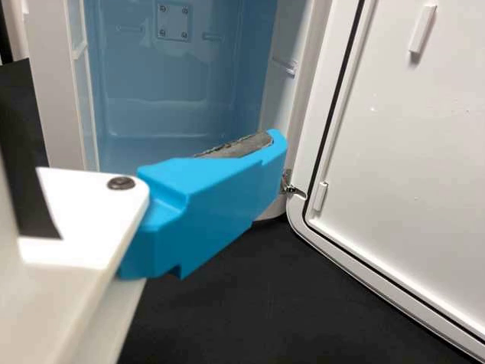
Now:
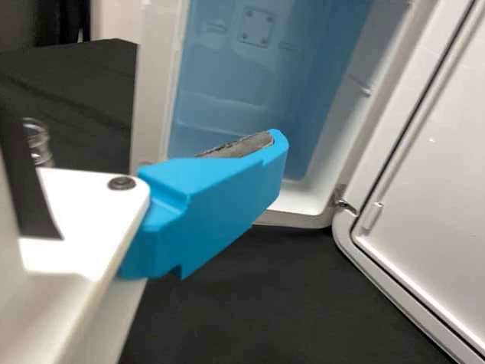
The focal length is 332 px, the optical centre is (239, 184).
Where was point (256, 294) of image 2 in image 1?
[215, 302]
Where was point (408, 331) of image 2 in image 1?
[373, 304]
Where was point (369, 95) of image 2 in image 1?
[294, 75]
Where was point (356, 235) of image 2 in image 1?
[309, 218]
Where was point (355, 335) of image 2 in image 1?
[320, 321]
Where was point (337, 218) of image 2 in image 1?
[289, 204]
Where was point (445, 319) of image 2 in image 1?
[404, 285]
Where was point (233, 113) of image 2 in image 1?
[169, 114]
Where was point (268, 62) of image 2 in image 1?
[194, 56]
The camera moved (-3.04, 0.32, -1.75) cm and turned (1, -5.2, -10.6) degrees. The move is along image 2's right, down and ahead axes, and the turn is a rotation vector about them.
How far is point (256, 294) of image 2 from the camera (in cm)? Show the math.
In image 1: (215, 302)
Lens distortion: small
Corrected for the turn = (215, 302) rotated by (-1, 5.2, 10.6) degrees = (223, 304)
Parallax in x = 223 - 256 = -33 px
Pixels from centre = 223 - 239 = -16 px
Depth = (focal length * move right - pixels from centre * move ahead) / parallax = (332 * (-3.04) - (-16) * (-1.75)) / (-33) = (-1009.28 - 28) / (-33) = -1037.28 / (-33) = 31.4 cm
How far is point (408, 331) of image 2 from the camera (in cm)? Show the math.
In image 1: (373, 304)
Lens distortion: small
Corrected for the turn = (373, 304) rotated by (-1, 5.2, 10.6) degrees = (384, 342)
Parallax in x = 384 - 408 = -24 px
Pixels from centre = 384 - 239 = 145 px
Depth = (focal length * move right - pixels from centre * move ahead) / parallax = (332 * (-3.04) - 145 * (-1.75)) / (-24) = (-1009.28 - (-253.75)) / (-24) = -755.53 / (-24) = 31.5 cm
